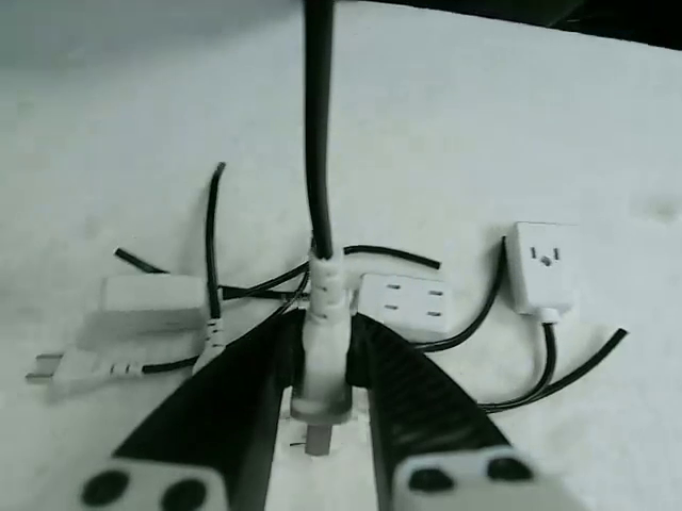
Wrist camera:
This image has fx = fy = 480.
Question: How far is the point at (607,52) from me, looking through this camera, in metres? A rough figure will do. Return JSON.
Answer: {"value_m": 0.36}

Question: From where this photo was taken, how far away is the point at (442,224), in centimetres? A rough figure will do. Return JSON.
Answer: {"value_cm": 29}

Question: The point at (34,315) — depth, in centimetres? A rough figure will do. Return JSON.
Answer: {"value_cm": 27}

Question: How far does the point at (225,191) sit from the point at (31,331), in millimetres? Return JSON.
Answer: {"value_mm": 133}

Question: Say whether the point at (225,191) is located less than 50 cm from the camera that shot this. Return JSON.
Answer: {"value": true}

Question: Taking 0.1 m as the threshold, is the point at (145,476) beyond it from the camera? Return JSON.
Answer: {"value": false}

